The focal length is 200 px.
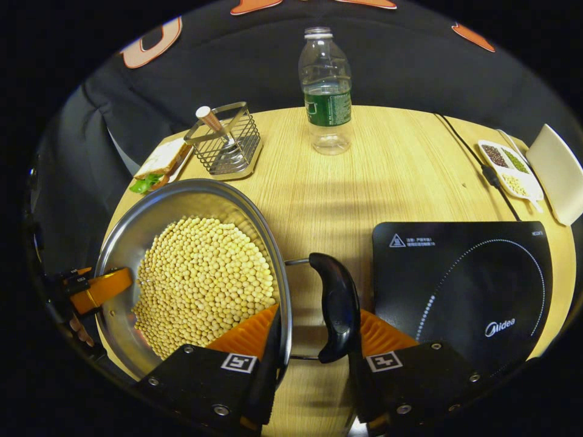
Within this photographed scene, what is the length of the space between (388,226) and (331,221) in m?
0.064

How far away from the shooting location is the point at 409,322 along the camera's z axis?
0.423 feet

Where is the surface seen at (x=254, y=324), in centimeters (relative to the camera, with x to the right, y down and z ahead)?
(-2.5, 7.4, 10.3)

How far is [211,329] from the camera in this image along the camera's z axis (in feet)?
0.482

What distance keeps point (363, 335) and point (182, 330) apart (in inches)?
7.05

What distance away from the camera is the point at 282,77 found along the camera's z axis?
37.2 centimetres

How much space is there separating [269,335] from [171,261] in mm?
160

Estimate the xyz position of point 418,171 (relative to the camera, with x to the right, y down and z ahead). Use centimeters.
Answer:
(17.9, -7.9, 22.9)

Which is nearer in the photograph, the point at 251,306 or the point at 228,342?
the point at 228,342

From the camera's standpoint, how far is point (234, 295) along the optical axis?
0.162m

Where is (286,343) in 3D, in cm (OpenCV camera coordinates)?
(-0.4, 7.8, 8.6)

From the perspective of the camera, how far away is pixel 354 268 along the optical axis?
0.606 feet

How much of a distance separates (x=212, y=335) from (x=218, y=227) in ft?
0.419

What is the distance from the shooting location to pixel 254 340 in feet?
0.281

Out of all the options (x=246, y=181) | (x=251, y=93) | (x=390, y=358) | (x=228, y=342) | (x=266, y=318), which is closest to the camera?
(x=390, y=358)

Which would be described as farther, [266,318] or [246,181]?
[246,181]

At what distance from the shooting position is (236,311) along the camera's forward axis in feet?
0.502

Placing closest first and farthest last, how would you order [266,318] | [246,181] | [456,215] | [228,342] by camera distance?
[228,342]
[266,318]
[456,215]
[246,181]

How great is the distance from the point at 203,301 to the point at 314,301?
0.113 m

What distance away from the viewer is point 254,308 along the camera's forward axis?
151 millimetres

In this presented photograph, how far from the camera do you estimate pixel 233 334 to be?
3.54 inches

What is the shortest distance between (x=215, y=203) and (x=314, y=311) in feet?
0.515

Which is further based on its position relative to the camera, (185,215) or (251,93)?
(251,93)
